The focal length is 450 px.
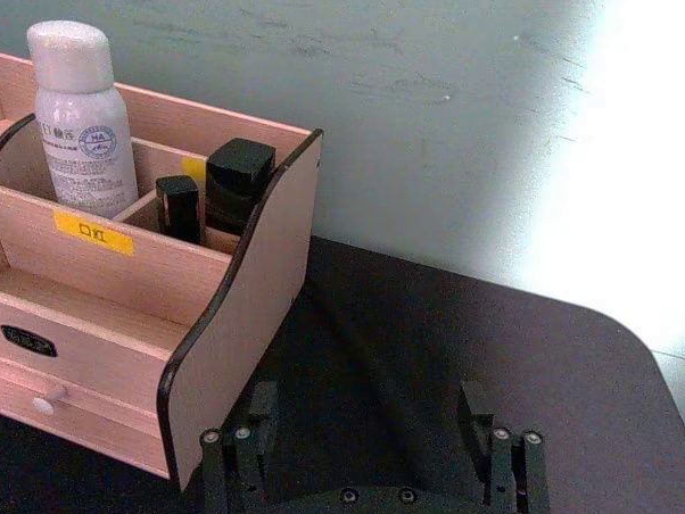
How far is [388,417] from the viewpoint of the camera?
11.43 inches

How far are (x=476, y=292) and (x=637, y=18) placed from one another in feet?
0.78

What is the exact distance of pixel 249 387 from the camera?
294 mm

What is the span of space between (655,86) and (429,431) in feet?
0.97

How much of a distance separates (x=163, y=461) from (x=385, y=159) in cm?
28.7

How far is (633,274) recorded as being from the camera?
41.0cm

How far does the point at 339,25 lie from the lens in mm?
345

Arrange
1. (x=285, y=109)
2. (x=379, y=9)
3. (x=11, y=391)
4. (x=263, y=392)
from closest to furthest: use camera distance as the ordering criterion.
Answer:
(x=263, y=392) → (x=11, y=391) → (x=379, y=9) → (x=285, y=109)

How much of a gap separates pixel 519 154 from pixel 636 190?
0.10 metres

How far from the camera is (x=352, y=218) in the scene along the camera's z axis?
0.45 meters

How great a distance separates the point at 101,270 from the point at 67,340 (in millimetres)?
63

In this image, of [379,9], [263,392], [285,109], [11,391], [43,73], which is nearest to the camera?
[263,392]

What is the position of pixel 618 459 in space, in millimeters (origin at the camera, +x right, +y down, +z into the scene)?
(183, 135, 293)

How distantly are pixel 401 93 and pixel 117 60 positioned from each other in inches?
10.21

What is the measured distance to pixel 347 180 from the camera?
16.61 inches

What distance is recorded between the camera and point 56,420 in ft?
0.82

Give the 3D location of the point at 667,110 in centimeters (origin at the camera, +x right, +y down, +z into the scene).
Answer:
(24.3, -10.9, 32.8)

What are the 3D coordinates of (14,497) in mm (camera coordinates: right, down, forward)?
(-164, 121, 226)

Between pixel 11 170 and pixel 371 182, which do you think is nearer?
pixel 11 170

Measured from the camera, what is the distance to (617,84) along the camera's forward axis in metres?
0.33

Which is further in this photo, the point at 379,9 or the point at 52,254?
the point at 379,9

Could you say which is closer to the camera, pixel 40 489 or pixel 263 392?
pixel 263 392

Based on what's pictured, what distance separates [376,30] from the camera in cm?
34.1
